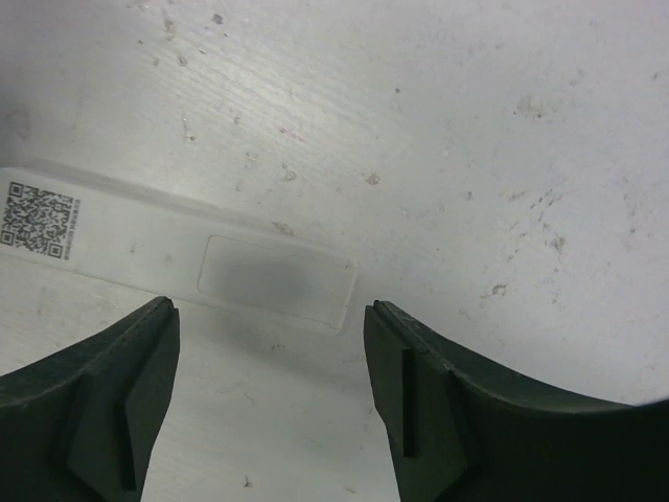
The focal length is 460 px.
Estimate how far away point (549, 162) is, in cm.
20.0
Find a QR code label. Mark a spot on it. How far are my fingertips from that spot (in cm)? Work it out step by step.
Where the fingertips would meet: at (270, 306), depth ≈ 14.9 cm
QR code label: at (41, 211), depth ≈ 17.8 cm
Ahead = object depth - fingertip depth = 17.8 - 14.9 = 2.9 cm
Right of the fingertips ≈ -9.1 cm
Down from the fingertips ≈ -3.3 cm
Straight-line distance = √(ahead² + right² + down²) = √(2.9² + (-9.1)² + (-3.3)²) = 10.1 cm
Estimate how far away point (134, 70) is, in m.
0.191
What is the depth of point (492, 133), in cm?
19.8
